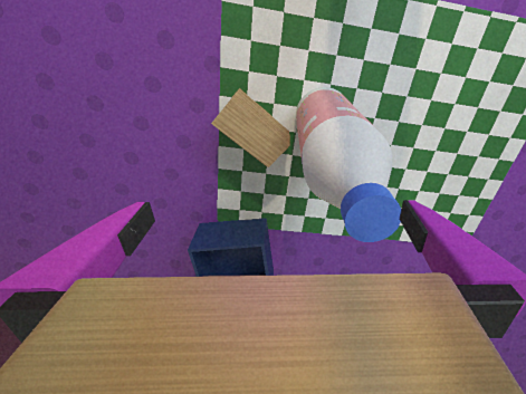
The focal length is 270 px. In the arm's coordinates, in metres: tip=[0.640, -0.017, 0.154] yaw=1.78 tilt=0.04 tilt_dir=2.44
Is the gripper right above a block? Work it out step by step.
Block: pixel (252, 128)
Going straight down, the gripper lands at: (282, 99)
Offset right in the image ~ -0.031 m
Offset up in the image ~ -0.020 m
Image right, in the arm's axes = (cos(yaw), sin(yaw)) = (cos(1.78), sin(1.78)) = (-0.208, 0.978)
Image up, in the arm's axes = (-sin(yaw), cos(yaw)) = (-0.978, -0.208)
Move = offset right * image right + offset up * image up = -0.031 * (-0.208, 0.978) + (-0.020) * (-0.978, -0.208) = (0.026, -0.026) m
Goal = tip + move = (0.640, -0.017) + (0.026, -0.026) = (0.666, -0.043) m
Distance to move = sqrt(0.026**2 + (-0.026)**2) = 0.037 m
Lined up (within 0.02 m)? 0.037 >= 0.02, so no
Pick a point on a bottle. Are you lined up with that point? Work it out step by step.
Bottle: pixel (347, 163)
Going straight down, the gripper lands at: (282, 99)
Offset right in the image ~ 0.041 m
Offset up in the image ~ -0.001 m
Image right, in the arm's axes = (cos(yaw), sin(yaw)) = (cos(1.78), sin(1.78)) = (-0.208, 0.978)
Image up, in the arm's axes = (-sin(yaw), cos(yaw)) = (-0.978, -0.208)
Move = offset right * image right + offset up * image up = 0.041 * (-0.208, 0.978) + (-0.001) * (-0.978, -0.208) = (-0.008, 0.040) m
Goal = tip + move = (0.640, -0.017) + (-0.008, 0.040) = (0.632, 0.023) m
Distance to move = sqrt((-0.008)**2 + 0.040**2) = 0.041 m
Lined up (within 0.02 m)? 0.041 >= 0.02, so no
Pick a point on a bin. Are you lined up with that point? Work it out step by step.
Bin: pixel (231, 258)
Going straight down, the gripper lands at: (282, 99)
Offset right in the image ~ -0.083 m
Offset up in the image ~ -0.240 m
Image right, in the arm's axes = (cos(yaw), sin(yaw)) = (cos(1.78), sin(1.78)) = (-0.208, 0.978)
Image up, in the arm's axes = (-sin(yaw), cos(yaw)) = (-0.978, -0.208)
Move = offset right * image right + offset up * image up = -0.083 * (-0.208, 0.978) + (-0.240) * (-0.978, -0.208) = (0.252, -0.031) m
Goal = tip + move = (0.640, -0.017) + (0.252, -0.031) = (0.892, -0.048) m
Distance to move = sqrt(0.252**2 + (-0.031)**2) = 0.254 m
Lined up (within 0.02 m)? 0.254 >= 0.02, so no
